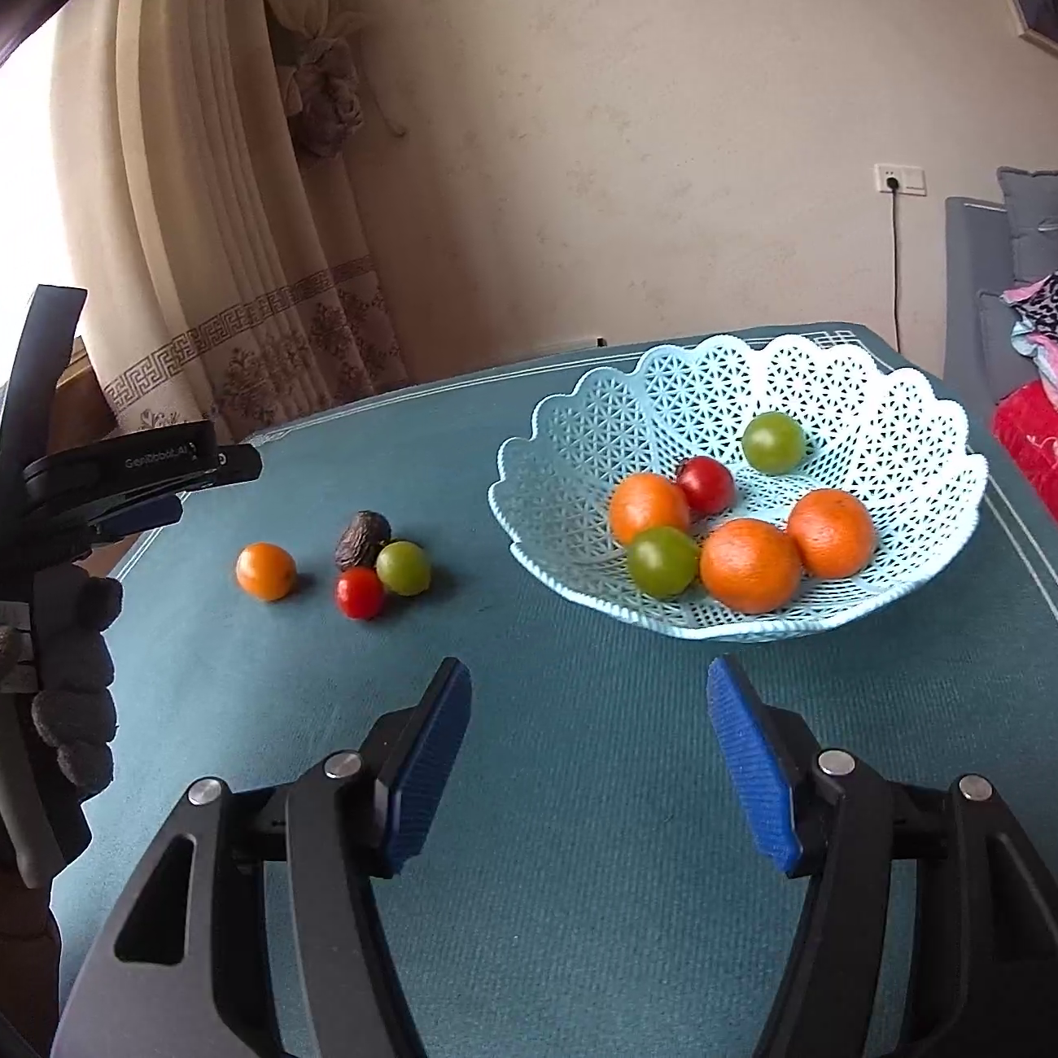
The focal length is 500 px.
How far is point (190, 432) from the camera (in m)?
0.143
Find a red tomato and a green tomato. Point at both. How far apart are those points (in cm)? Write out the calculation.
Red tomato: pixel (705, 479), depth ≈ 23.1 cm
Green tomato: pixel (659, 556), depth ≈ 19.5 cm
Gap in the image plane ≈ 4.4 cm
Depth gap = 23.1 - 19.5 = 3.6 cm
Distance = sqrt(gap in the image plane^2 + depth gap^2) = sqrt(4.4^2 + 3.6^2) = 5.7 cm
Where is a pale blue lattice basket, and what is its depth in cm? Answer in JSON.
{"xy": [885, 442], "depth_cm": 22.0}
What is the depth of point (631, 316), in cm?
131.1
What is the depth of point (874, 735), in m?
0.143
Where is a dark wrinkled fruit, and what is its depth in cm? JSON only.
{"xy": [365, 534], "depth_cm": 26.0}
